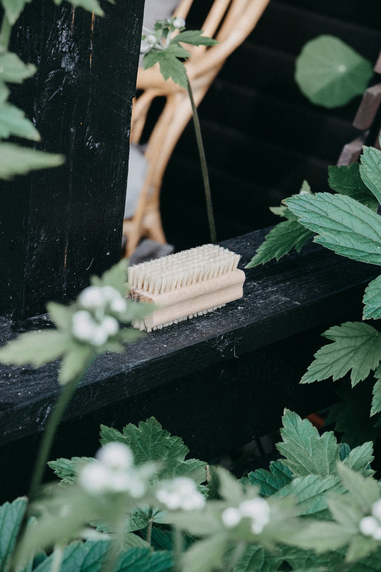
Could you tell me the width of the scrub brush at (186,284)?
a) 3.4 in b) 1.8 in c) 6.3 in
b)
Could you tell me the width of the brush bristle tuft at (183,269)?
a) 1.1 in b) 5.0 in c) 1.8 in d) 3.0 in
c)
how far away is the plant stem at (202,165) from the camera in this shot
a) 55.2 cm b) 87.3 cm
b)
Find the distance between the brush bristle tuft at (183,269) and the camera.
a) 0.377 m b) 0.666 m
b)
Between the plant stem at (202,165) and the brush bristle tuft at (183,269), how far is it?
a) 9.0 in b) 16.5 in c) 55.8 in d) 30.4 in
a)
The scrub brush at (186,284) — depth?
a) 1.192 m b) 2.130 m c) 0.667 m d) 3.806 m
c)
